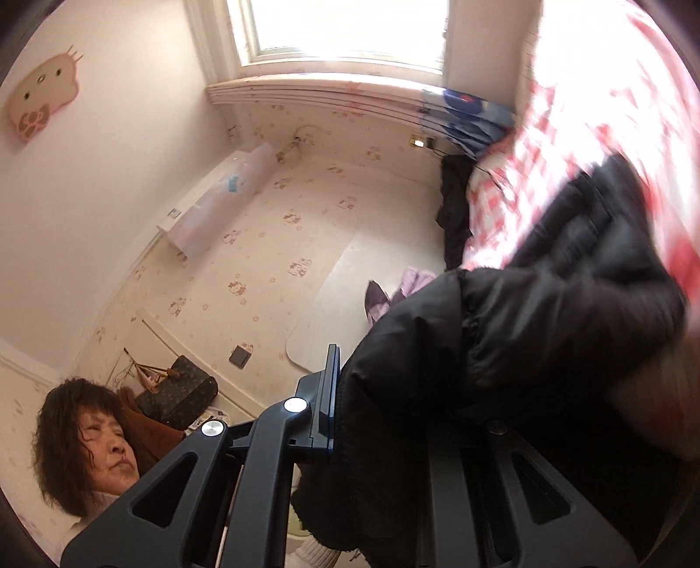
> Does the camera see the point at (238, 77) from a shorter distance than the point at (454, 122)? (yes/no)
no
> Please determine how far apart the point at (497, 198) and the point at (260, 136) are.
1.89 m
> Of the point at (468, 261) and the point at (239, 74), which has the smaller depth?
the point at (468, 261)
> Compute the depth difference, the point at (260, 136) minus the point at (497, 198).
1.01 m
> Where along the depth axis is the point at (325, 228), counting from the camera?
1.52 m
